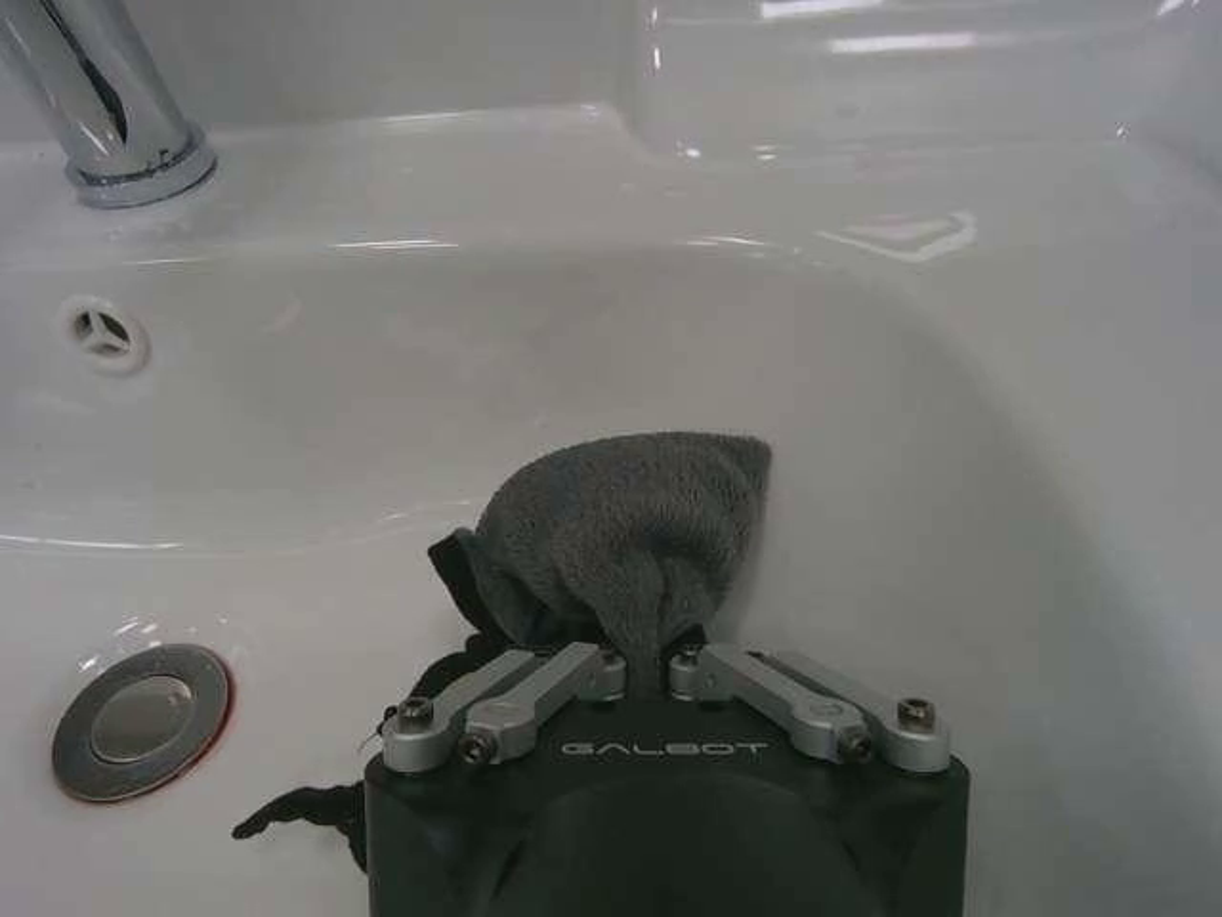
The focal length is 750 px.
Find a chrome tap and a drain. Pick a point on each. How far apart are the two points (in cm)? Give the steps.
Chrome tap: at (111, 104), depth ≈ 25.1 cm
Drain: at (140, 719), depth ≈ 26.8 cm
Offset in the image plane ≈ 21.6 cm
Depth offset = 26.8 − 25.1 = 1.7 cm
Distance = √(offset in the image plane² + depth offset²) = √(21.6² + 1.7²) = 21.7 cm
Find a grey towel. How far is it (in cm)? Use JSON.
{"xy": [623, 533], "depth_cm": 17.4}
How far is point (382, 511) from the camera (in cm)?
28.4
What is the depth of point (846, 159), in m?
0.240
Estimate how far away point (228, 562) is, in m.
0.293
